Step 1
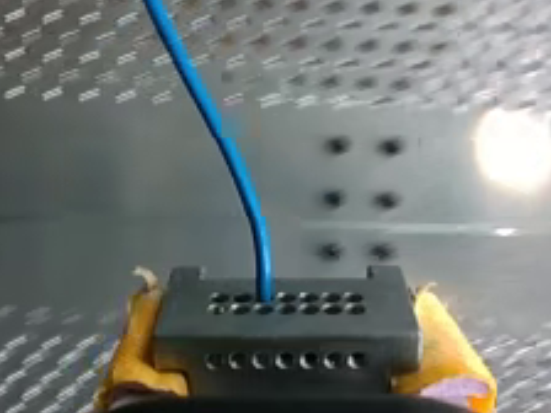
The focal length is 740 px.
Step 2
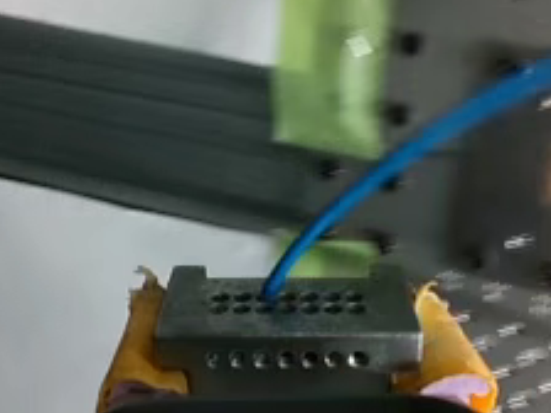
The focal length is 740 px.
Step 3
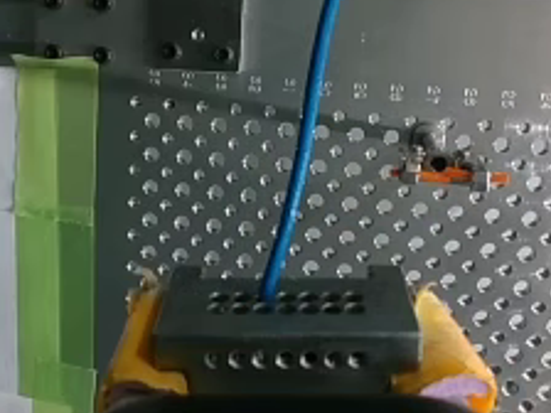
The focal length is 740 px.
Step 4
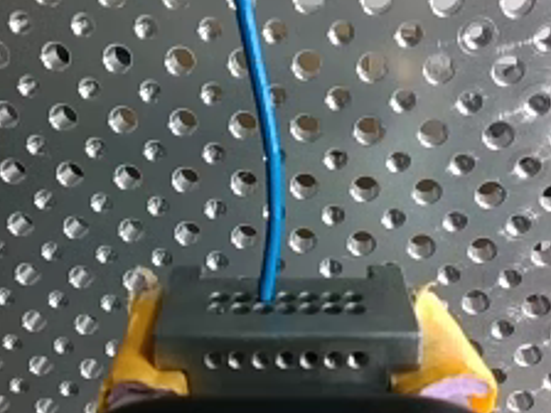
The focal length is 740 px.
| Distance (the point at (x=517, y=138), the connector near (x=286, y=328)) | 5.5 inches. |
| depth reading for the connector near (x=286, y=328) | 4.7 inches. |
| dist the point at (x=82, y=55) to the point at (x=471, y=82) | 4.8 inches. |
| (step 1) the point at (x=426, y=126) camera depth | 16.4 inches. |
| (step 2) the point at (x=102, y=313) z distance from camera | 16.3 inches. |
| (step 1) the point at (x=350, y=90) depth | 16.2 inches. |
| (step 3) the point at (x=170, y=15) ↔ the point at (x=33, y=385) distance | 9.8 inches. |
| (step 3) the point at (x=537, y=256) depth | 16.4 inches. |
